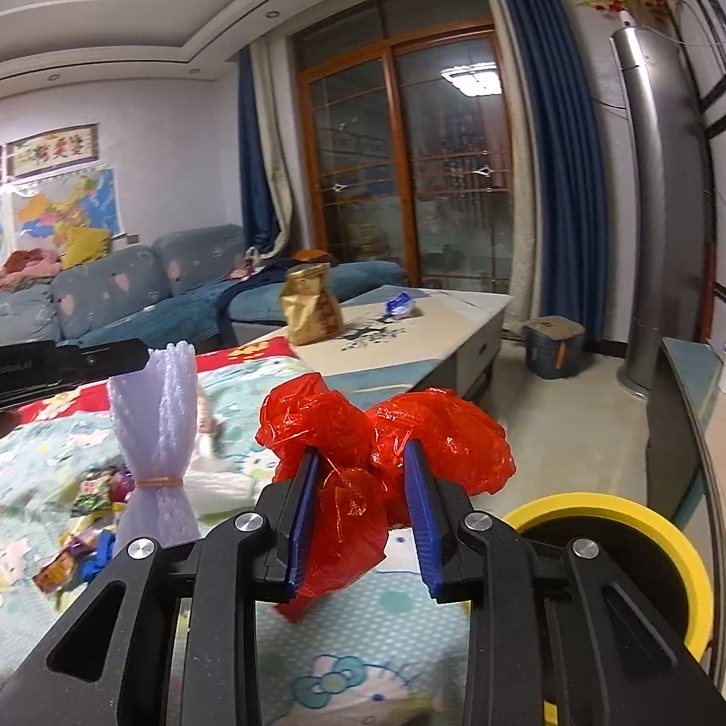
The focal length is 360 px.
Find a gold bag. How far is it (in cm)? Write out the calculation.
Position in the image: (309, 306)
Opposite edges: (281, 310), (336, 298)
Size in the image = sqrt((336 - 281)^2 + (310 - 298)^2) = 56 px
Real size: about 18.9 cm
Depth = focal length * real size / size in the image = 360 * 18.9 / 56 = 121.5 cm
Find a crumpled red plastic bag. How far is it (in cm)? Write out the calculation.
Position in the image: (440, 434)
Opposite edges: (299, 376), (396, 527)
Size in the image = sqrt((396 - 299)^2 + (527 - 376)^2) = 179 px
Real size: about 6.9 cm
Depth = focal length * real size / size in the image = 360 * 6.9 / 179 = 13.9 cm
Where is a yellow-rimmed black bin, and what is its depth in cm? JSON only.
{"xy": [626, 513], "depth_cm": 29.6}
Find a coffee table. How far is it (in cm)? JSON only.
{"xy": [417, 326], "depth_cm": 123.4}
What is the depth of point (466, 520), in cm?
7.8
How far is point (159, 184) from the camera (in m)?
2.574
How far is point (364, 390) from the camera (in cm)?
84.6
